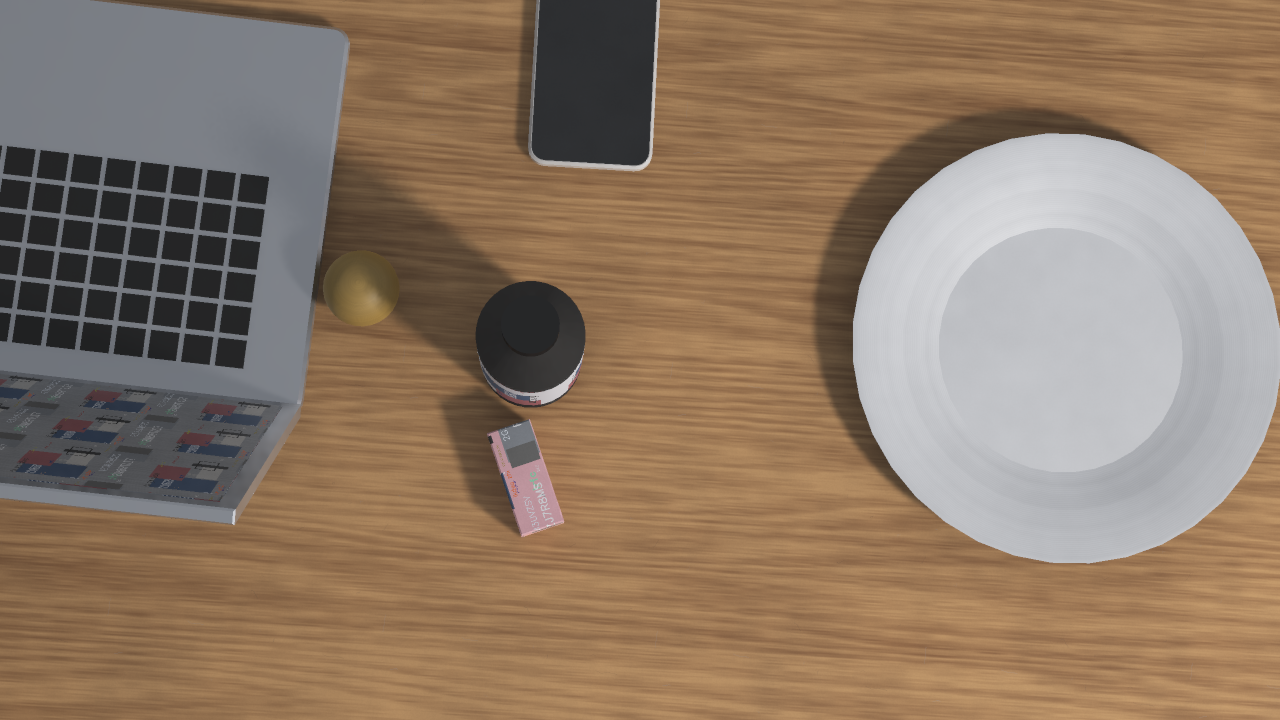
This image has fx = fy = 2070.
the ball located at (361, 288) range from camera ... 1147 mm
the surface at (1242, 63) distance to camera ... 1232 mm
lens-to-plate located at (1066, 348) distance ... 1201 mm
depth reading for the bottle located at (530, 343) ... 1053 mm
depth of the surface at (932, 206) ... 1195 mm
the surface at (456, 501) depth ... 1178 mm
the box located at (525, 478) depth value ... 1155 mm
